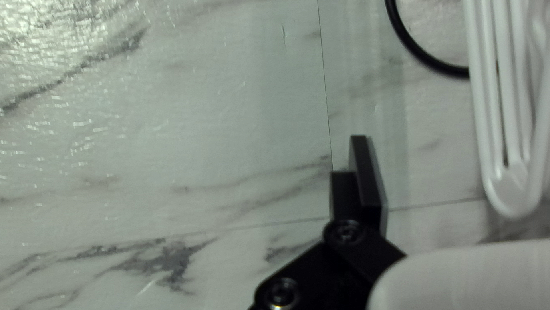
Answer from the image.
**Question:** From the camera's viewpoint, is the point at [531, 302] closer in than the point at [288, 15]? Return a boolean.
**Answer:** True

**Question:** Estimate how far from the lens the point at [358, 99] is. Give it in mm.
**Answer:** 378

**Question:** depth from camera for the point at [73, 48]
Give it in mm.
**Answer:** 360

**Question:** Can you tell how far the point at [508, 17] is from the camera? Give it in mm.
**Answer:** 353

